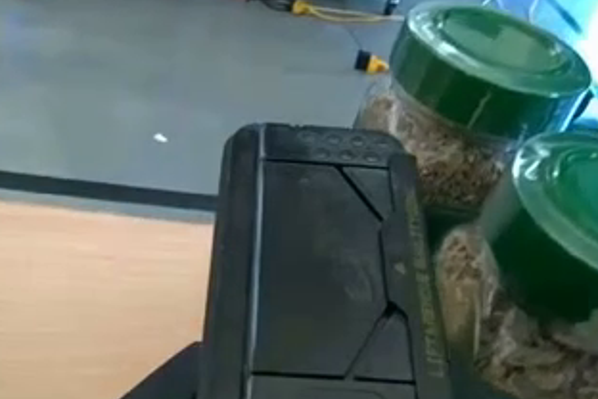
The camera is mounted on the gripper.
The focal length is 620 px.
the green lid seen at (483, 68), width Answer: 42 millimetres
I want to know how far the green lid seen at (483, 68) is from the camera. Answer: 133 millimetres
